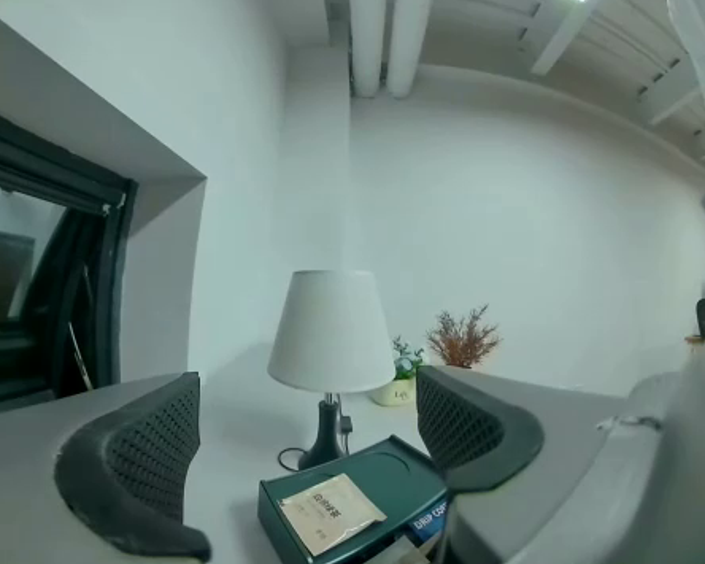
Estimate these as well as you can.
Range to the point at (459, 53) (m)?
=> 1.143
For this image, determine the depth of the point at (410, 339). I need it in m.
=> 1.279
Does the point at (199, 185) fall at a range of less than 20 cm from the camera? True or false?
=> false
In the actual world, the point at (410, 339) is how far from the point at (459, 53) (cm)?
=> 181.6
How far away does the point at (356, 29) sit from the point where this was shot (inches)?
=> 32.2
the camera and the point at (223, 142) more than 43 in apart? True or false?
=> false
